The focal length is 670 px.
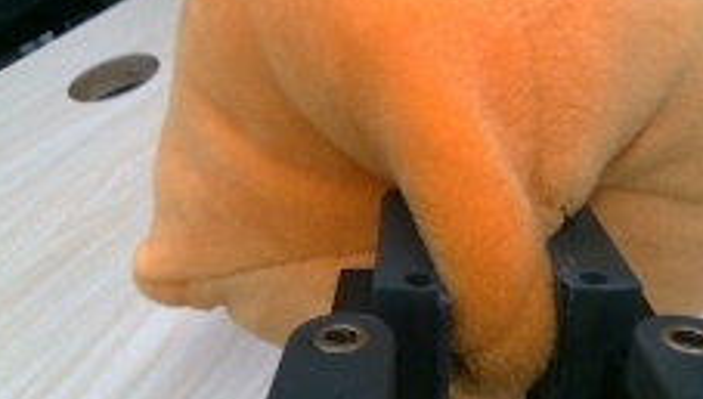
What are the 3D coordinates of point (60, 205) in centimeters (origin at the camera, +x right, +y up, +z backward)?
(-12.1, -0.3, -29.6)

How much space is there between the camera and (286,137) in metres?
0.100

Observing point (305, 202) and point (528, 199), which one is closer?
point (528, 199)

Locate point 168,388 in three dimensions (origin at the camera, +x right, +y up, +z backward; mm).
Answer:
(-54, -56, -207)

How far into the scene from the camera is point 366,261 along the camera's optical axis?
11.1cm

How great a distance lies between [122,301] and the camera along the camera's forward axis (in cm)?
24.1

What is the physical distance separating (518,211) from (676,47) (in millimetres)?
37

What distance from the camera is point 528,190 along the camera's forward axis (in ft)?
0.284

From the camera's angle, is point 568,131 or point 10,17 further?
point 10,17

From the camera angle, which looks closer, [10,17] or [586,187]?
[586,187]

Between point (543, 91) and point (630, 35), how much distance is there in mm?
28

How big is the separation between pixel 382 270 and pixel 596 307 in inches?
1.01

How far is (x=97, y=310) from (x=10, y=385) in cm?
3.4

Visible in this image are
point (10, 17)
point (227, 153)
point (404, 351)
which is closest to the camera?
point (404, 351)

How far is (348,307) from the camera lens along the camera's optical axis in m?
0.086

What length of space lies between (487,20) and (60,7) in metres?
1.277

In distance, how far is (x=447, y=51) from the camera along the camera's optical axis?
0.082 m

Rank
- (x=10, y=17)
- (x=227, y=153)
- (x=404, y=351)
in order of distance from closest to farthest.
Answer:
(x=404, y=351) < (x=227, y=153) < (x=10, y=17)

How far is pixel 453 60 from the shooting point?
82 mm

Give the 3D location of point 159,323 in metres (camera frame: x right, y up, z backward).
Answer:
(-0.062, -0.041, -0.229)

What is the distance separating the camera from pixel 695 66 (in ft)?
0.292

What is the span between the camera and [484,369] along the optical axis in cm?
8.6
